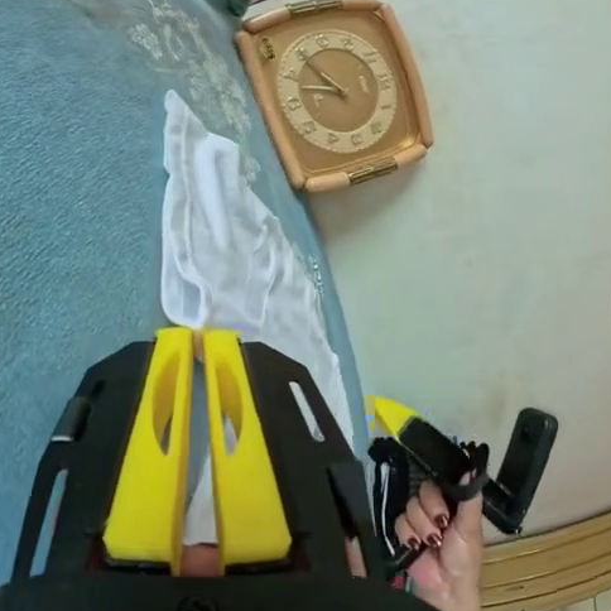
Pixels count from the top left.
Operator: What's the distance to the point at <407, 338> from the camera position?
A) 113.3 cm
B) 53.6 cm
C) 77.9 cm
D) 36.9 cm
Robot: A)
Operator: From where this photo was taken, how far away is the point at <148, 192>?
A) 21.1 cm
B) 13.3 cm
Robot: A)
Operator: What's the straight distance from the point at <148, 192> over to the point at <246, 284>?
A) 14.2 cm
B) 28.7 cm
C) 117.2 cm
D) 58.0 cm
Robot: A)
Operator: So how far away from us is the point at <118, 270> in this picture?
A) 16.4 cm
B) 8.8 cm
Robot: A)
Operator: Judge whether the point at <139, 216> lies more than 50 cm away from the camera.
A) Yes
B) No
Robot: B)
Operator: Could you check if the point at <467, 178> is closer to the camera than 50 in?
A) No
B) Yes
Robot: B)
